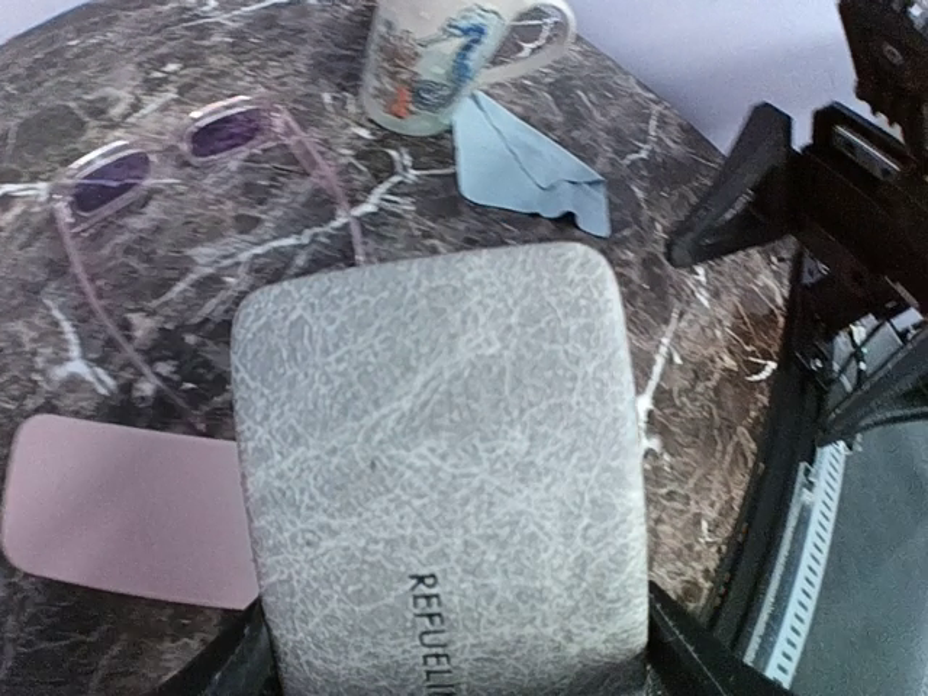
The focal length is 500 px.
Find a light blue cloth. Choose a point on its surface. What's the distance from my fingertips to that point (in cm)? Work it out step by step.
Where the fingertips would meet: at (463, 613), depth ≈ 9.2 cm
Light blue cloth: at (514, 167), depth ≈ 36.1 cm
Ahead = object depth − fingertip depth = 36.1 − 9.2 = 26.9 cm
Right of the fingertips ≈ 4.5 cm
Down from the fingertips ≈ -19.3 cm
Straight-line distance = √(ahead² + right² + down²) = √(26.9² + 4.5² + (-19.3)²) = 33.4 cm
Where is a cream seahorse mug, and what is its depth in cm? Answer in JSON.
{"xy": [429, 47], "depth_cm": 26.4}
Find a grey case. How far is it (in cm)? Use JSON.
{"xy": [437, 406], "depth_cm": 7.4}
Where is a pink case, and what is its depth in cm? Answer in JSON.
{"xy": [131, 511], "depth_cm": 16.2}
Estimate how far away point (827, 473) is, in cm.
35.5
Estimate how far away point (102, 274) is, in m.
0.222
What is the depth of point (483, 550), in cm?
7.1
